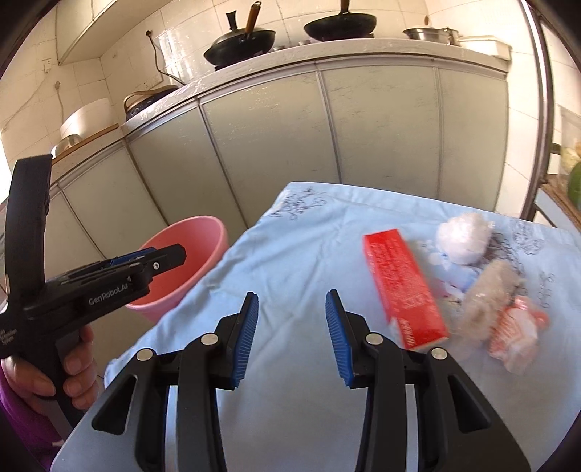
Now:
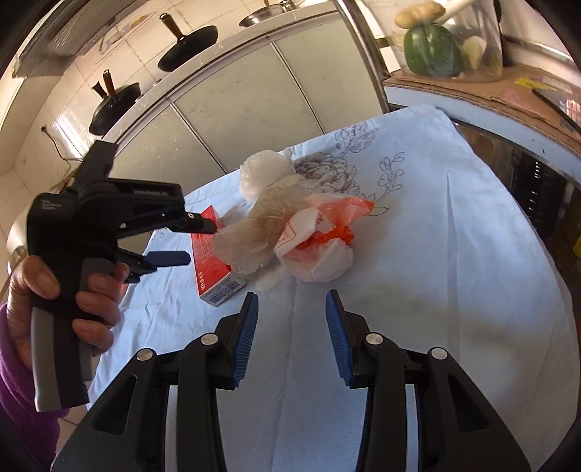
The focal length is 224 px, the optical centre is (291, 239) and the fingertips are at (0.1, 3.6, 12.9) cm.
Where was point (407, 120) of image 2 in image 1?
[560, 246]
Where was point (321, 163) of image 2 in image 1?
[500, 246]
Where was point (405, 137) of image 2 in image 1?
[558, 262]
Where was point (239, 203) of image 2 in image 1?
[417, 240]
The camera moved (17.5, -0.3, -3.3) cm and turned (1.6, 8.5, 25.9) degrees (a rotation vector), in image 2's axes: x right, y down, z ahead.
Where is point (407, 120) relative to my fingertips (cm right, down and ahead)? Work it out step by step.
Same point in image 1: (560, 246)
Lens distortion: too large to triangulate
Estimated depth ≈ 21.2 cm
Right of the camera ≈ 13.8 cm
Down from the camera ≈ -14.1 cm
From the fingertips = (right, down, depth) - fingertips = (13.8, -14.1, 21.2) - (0.1, 3.6, 12.9) = (13.7, -17.7, 8.3) cm
Would the fingertips close on that exact spot? no
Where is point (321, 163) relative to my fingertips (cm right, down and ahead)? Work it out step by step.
Same point in image 1: (500, 246)
Lens distortion: too large to triangulate
Estimated depth ≈ 25.8 cm
Right of the camera ≈ 3.7 cm
Down from the camera ≈ -9.2 cm
From the fingertips = (right, down, depth) - fingertips = (3.7, -9.2, 25.8) - (0.1, 3.6, 12.9) = (3.6, -12.8, 12.9) cm
Would the fingertips close on that exact spot? no
